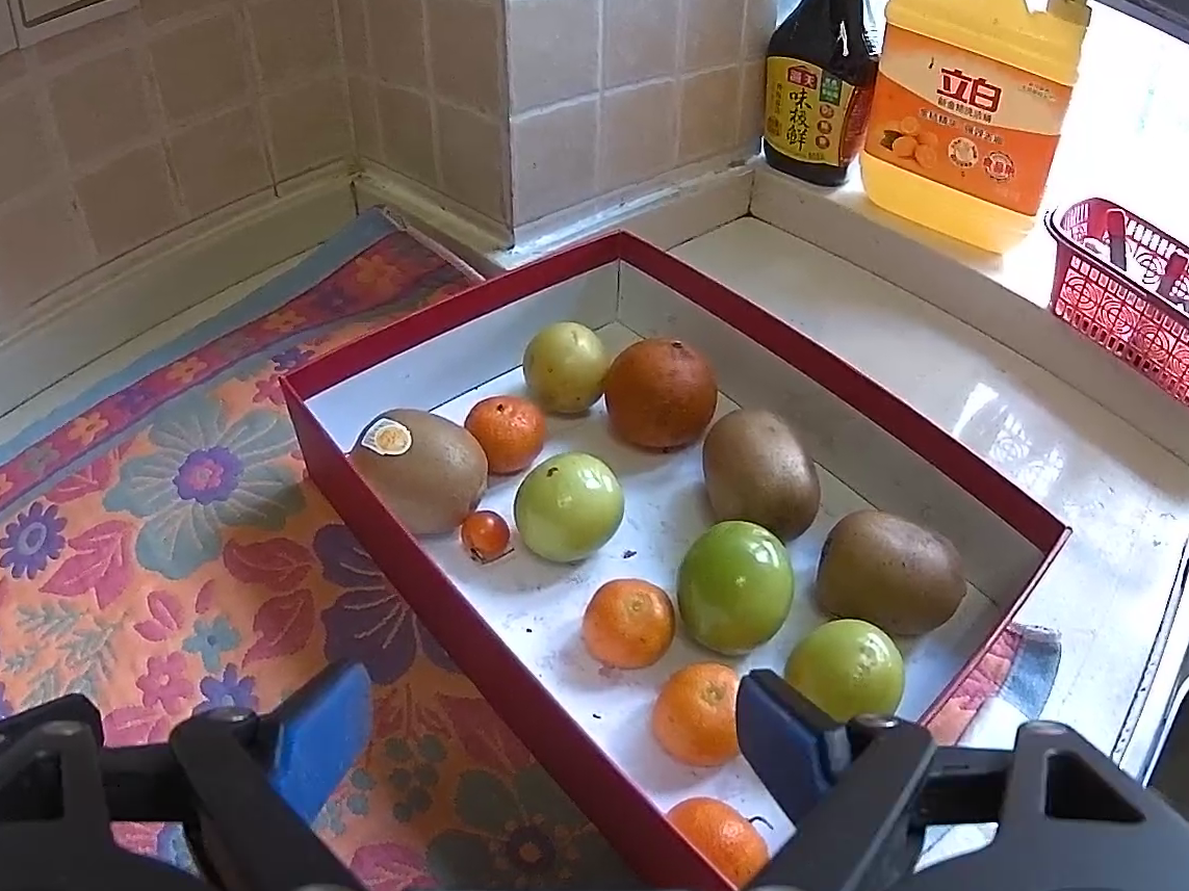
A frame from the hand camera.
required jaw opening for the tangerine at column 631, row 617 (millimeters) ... 38
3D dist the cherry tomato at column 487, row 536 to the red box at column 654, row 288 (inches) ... 7.5
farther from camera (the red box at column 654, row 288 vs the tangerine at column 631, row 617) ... red box
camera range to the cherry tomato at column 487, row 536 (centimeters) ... 35.3
